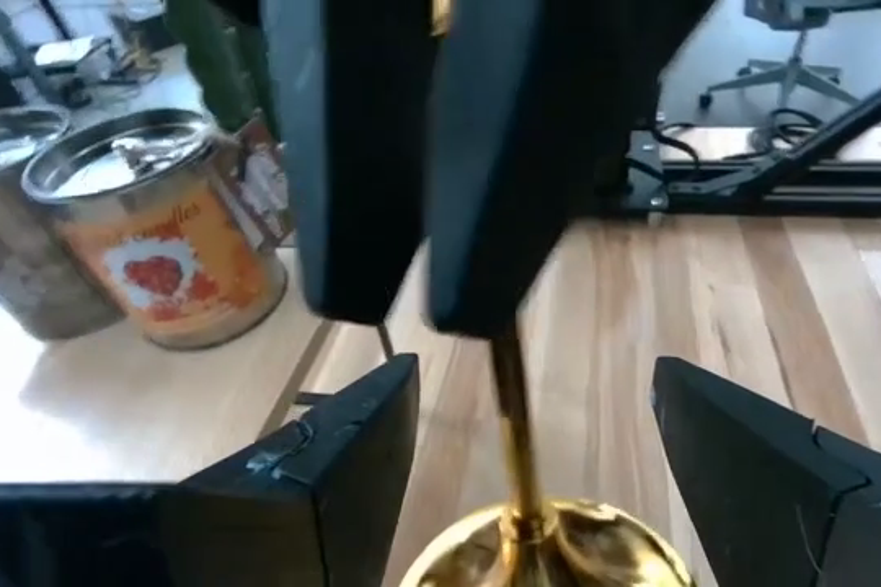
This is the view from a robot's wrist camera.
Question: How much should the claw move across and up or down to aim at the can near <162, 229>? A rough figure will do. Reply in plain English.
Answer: 15cm left and 1cm up in the gripper frame.

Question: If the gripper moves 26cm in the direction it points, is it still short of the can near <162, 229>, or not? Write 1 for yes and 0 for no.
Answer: 0

